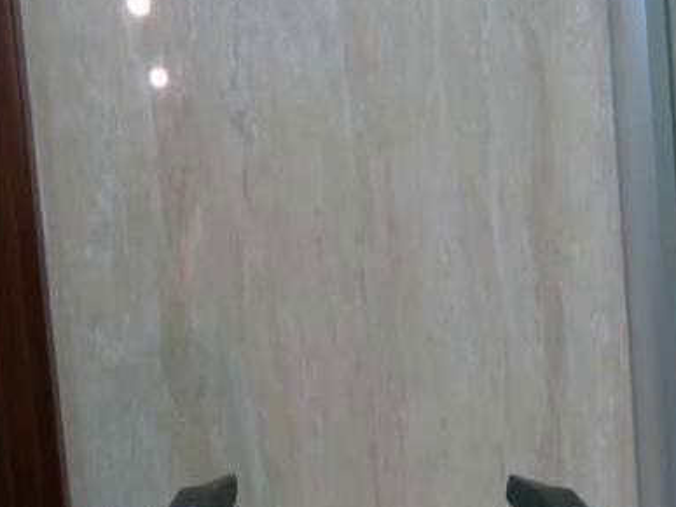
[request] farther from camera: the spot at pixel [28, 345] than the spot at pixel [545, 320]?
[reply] No.
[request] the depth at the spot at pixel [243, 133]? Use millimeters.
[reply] 473
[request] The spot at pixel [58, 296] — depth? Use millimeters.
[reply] 436
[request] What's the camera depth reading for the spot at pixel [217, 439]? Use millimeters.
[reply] 459
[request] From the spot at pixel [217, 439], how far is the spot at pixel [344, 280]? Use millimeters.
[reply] 145
